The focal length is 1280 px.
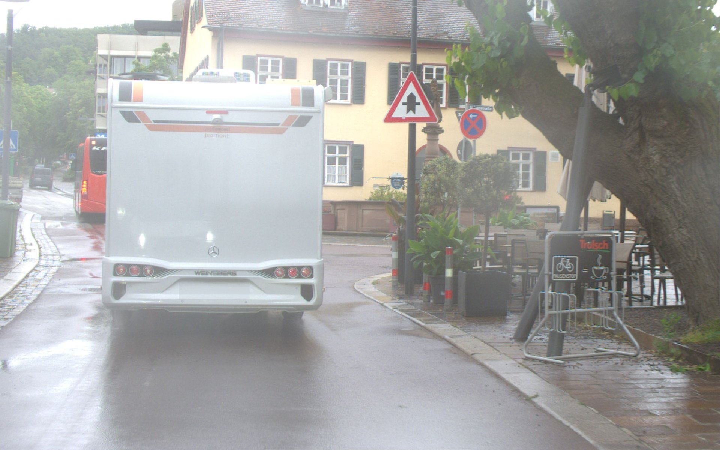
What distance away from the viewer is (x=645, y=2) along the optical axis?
34.6 ft

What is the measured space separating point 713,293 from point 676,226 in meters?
0.70

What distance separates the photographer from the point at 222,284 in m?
12.7

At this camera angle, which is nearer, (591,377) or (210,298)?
(591,377)

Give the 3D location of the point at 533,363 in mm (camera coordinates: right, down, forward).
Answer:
(1542, 1245, 11264)

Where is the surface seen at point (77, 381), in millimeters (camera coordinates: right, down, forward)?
(-2240, 1276, 10284)

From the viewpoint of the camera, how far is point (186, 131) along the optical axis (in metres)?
12.6

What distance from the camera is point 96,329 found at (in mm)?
12543

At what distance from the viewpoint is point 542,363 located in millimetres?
11296

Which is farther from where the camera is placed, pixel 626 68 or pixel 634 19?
pixel 626 68

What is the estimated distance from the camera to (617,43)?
35.6 ft

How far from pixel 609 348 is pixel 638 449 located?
480 cm

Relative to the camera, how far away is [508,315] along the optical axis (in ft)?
49.5

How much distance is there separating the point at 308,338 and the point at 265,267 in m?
0.82

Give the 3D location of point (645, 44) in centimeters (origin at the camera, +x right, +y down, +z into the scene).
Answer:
(239, -145, 1066)

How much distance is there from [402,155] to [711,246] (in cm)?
3696

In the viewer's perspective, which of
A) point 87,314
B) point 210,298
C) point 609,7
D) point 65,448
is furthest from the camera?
point 87,314

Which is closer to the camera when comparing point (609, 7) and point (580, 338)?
point (609, 7)

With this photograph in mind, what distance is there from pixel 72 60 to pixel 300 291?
24.7m

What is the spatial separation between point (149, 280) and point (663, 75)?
5252 millimetres

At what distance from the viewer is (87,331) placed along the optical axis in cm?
1397

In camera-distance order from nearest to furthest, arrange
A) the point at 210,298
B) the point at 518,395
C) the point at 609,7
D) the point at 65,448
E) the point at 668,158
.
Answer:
the point at 65,448 < the point at 518,395 < the point at 609,7 < the point at 668,158 < the point at 210,298

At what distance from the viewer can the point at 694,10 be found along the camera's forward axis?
1030cm
